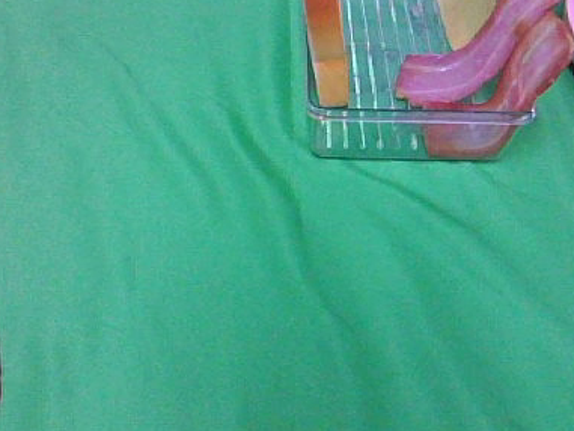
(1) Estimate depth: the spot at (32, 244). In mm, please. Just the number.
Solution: 416
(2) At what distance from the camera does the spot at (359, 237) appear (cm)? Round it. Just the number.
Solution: 43
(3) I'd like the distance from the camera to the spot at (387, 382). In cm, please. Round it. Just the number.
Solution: 38
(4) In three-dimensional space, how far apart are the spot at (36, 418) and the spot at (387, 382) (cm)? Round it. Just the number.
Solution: 17
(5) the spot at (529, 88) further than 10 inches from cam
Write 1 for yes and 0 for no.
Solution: 1
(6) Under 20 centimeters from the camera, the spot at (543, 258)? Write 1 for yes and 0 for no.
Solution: 0
